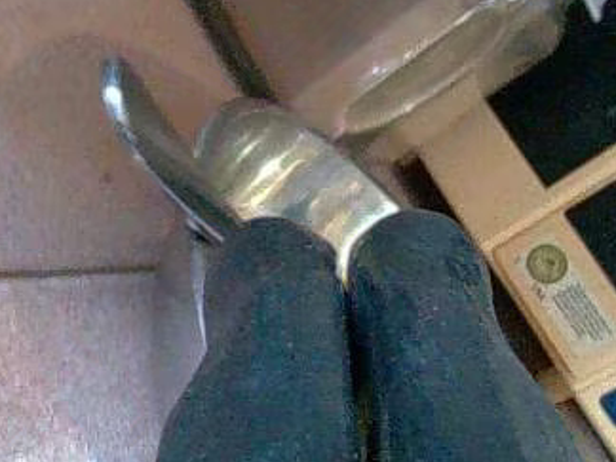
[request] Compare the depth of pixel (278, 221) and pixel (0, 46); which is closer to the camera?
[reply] pixel (278, 221)
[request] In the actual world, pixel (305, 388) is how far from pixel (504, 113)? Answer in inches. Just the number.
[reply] 14
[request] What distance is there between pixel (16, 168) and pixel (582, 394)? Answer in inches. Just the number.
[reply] 12
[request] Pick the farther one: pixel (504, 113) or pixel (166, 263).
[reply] pixel (504, 113)
